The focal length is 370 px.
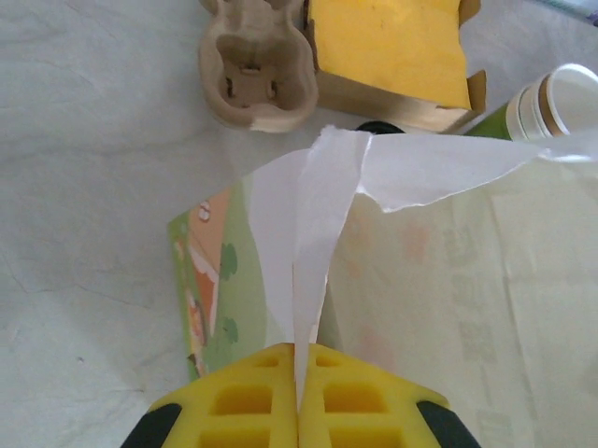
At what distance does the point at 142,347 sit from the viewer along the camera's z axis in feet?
1.01

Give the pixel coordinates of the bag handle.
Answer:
(308, 233)

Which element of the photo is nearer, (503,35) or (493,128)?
(493,128)

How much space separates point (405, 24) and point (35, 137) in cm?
40.6

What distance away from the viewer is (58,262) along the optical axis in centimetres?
29.9

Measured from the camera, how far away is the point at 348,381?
0.232ft

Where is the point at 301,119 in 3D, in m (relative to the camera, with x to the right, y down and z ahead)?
(0.007, -0.097, 0.334)

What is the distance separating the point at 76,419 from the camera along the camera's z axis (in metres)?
0.28

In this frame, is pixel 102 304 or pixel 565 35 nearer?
pixel 102 304

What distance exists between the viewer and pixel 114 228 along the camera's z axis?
0.32 m

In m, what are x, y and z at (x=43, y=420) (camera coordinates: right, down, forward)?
(-0.190, 0.148, 0.275)

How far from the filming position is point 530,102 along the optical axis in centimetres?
34.2

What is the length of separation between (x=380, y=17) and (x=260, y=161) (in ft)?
0.73

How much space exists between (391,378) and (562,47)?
28.80 inches

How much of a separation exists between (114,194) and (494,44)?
1.810ft

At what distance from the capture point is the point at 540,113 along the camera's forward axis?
33.1 cm

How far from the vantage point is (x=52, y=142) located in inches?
12.40

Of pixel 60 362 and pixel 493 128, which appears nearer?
pixel 60 362
